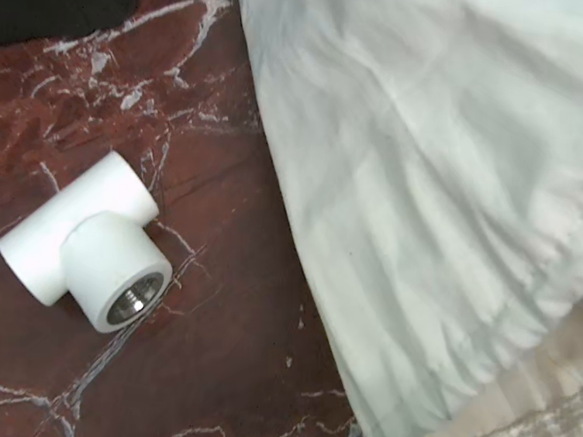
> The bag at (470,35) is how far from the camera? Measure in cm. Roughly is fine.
13 cm
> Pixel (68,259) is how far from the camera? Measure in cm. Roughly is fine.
20 cm
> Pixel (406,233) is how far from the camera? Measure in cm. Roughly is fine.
14 cm
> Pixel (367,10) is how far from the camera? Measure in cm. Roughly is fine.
15 cm
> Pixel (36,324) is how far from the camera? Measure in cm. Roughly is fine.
23 cm
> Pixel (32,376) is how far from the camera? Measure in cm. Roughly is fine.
22 cm
